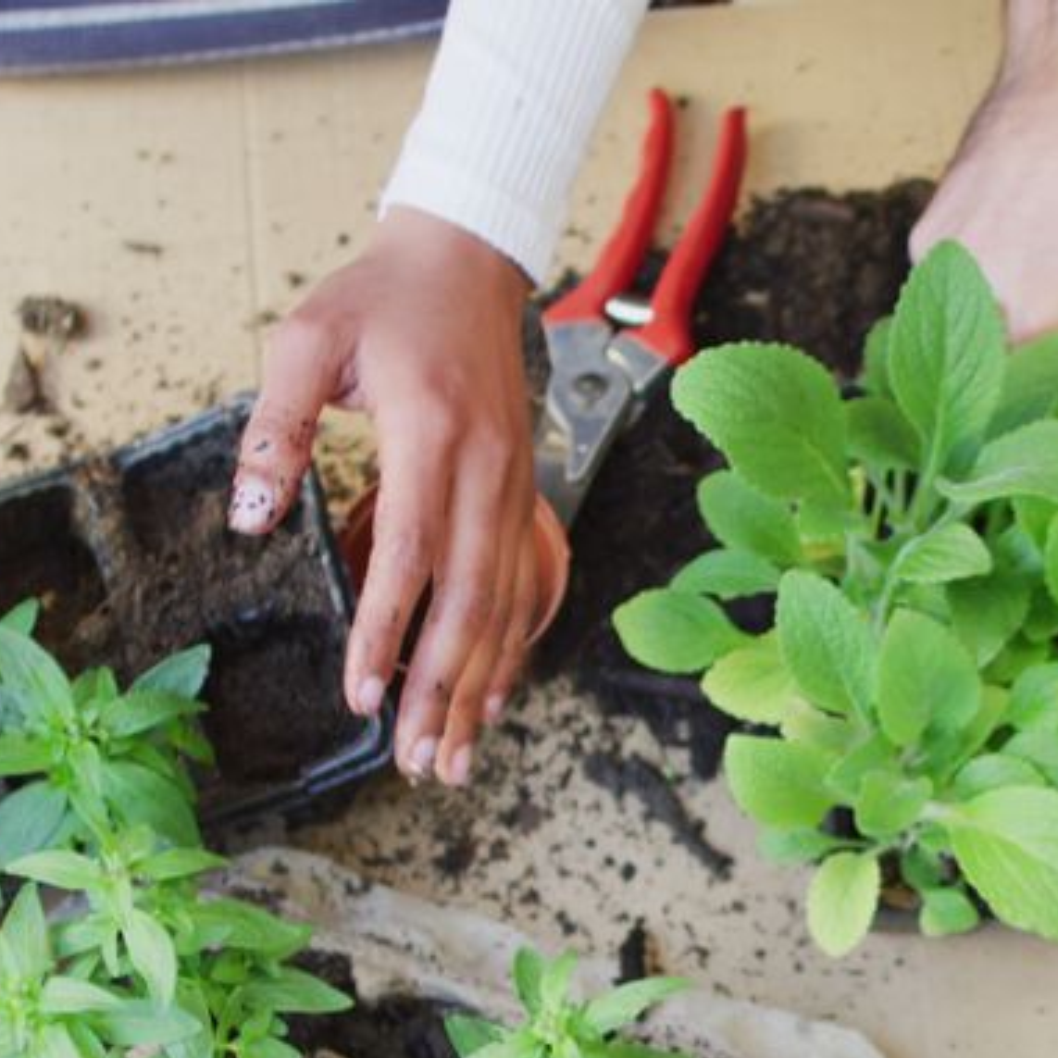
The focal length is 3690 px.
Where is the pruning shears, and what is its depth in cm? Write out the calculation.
Location: (615, 334)
Endpoints: (356, 578), (740, 106)
Apparent size = √((740 - 356)² + (578 - 106)²) = 608 px
Physical size ≈ 17.9 cm
Depth = focal length · physical size / apparent size = 3690 · 17.9 / 608 = 108.6 cm
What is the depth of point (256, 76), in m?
1.162
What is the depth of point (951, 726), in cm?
92.2
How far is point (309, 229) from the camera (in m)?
1.139
